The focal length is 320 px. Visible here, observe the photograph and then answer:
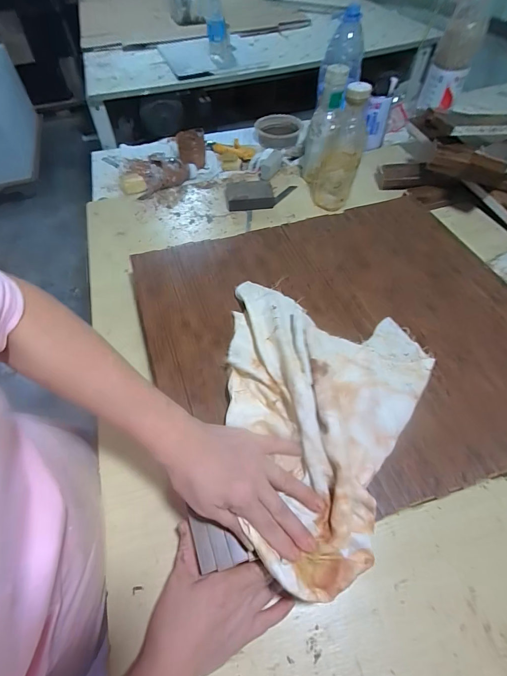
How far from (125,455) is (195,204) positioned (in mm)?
572

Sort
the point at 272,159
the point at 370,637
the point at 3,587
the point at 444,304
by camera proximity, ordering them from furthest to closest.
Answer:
the point at 272,159 > the point at 444,304 > the point at 370,637 > the point at 3,587

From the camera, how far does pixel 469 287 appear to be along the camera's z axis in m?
0.514

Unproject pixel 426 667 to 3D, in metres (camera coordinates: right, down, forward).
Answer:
(0.165, 0.317, 0.314)

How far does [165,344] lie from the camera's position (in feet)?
1.497

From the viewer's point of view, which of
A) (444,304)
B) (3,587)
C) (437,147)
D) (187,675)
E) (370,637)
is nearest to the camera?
(3,587)

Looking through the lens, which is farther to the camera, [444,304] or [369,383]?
[444,304]

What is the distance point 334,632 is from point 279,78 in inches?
65.03

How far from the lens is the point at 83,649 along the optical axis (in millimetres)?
287

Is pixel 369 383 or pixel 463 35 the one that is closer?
pixel 369 383

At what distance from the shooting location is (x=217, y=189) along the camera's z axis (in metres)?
0.773

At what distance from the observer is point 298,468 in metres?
0.350

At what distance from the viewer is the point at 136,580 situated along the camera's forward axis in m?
0.336

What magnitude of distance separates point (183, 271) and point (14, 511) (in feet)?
1.307

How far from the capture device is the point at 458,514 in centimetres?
39.4

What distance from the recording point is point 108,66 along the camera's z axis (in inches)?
51.24

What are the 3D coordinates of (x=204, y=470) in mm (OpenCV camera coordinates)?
(-46, 122, 291)

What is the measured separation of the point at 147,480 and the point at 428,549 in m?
0.336

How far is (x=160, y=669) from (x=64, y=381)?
0.257m

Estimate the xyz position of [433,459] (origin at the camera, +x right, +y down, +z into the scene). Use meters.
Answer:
(0.196, 0.134, 0.368)

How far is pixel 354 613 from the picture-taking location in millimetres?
333

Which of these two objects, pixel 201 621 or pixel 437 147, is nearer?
pixel 201 621

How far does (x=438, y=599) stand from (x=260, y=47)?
5.945ft
